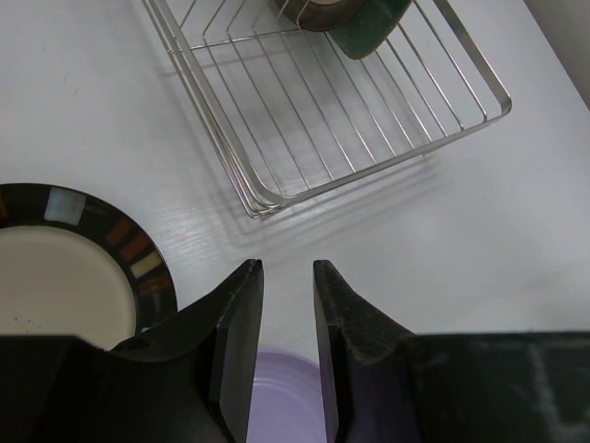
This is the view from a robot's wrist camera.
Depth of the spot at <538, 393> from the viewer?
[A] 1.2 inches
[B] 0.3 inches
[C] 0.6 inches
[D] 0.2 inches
A
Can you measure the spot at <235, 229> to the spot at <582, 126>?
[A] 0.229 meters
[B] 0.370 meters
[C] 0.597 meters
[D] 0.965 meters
C
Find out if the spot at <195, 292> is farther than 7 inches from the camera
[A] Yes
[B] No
A
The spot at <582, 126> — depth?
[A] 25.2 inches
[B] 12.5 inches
A
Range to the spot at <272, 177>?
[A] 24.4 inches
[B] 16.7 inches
B
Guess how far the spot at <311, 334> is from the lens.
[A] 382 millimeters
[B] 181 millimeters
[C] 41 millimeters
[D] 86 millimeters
A
